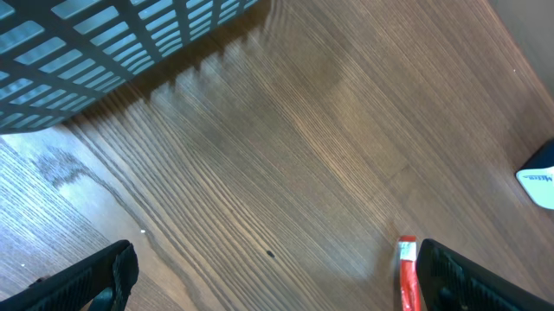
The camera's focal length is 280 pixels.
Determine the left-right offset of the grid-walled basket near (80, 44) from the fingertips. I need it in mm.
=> 127 mm to the left
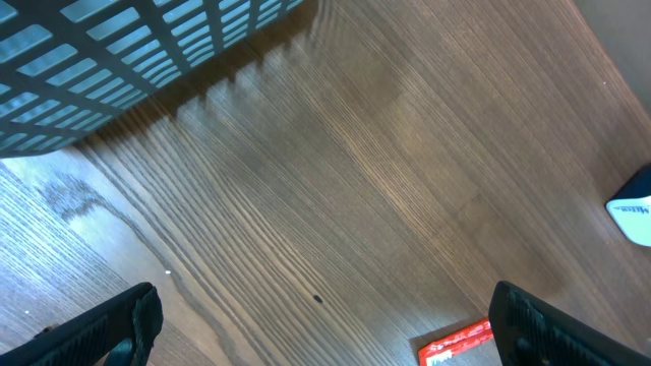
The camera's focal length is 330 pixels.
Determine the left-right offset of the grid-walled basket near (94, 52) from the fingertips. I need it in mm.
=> 127 mm to the left
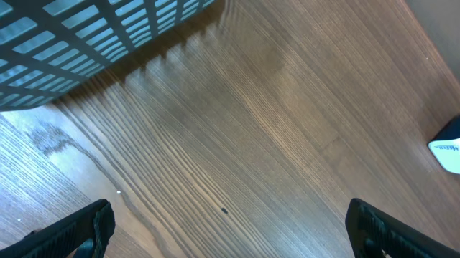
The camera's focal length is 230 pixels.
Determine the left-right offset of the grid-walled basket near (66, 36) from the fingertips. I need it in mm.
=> 127 mm to the left
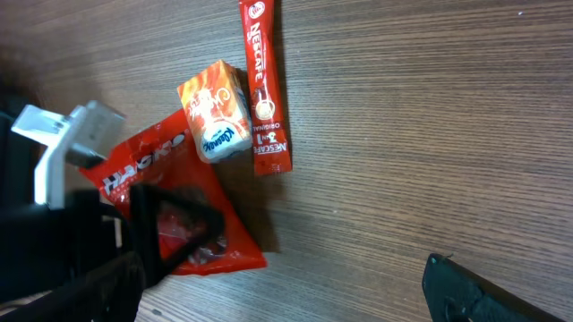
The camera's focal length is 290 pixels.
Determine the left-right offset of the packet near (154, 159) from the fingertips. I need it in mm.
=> 122 mm to the left
